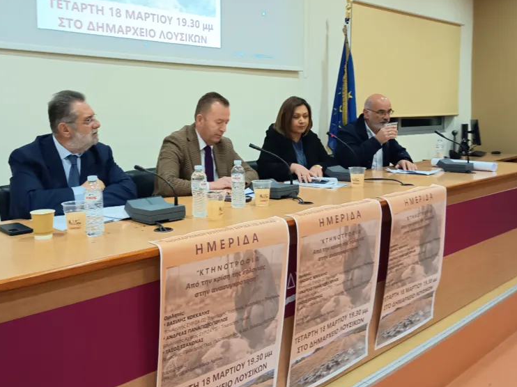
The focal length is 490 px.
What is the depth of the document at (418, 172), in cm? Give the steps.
Edges: (387, 171), (443, 172)
Actual span ≈ 38.5 cm
Apparent span = √((443 − 387)² + (172 − 171)²) = 56 px
Distance = focal length × actual span / apparent span = 490 × 38.5 / 56 = 336.9 cm
